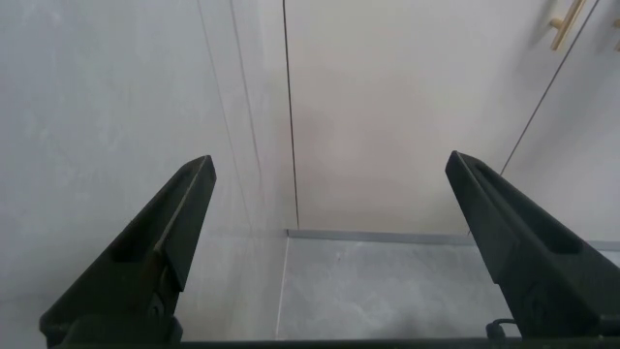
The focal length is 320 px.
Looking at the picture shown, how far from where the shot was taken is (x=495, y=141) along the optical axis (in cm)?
59.5

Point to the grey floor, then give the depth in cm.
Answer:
[387, 291], 76.0 cm

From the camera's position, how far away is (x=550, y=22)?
1.476 ft

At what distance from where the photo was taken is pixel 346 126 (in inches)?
22.79

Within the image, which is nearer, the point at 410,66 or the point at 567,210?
the point at 410,66

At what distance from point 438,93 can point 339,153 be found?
0.20 metres

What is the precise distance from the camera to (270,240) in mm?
619

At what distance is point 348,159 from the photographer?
0.63m

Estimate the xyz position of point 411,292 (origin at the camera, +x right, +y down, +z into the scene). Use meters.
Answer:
(0.246, 0.272, 0.759)

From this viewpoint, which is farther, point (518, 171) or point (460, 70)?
point (518, 171)

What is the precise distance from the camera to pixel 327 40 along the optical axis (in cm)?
47.3

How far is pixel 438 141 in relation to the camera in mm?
597

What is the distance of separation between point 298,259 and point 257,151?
0.42m

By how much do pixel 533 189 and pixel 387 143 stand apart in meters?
0.37

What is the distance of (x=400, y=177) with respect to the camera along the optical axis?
0.67m

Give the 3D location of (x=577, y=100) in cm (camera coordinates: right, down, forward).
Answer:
(45.9, -13.5, 53.4)

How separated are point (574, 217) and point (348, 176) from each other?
0.58 metres
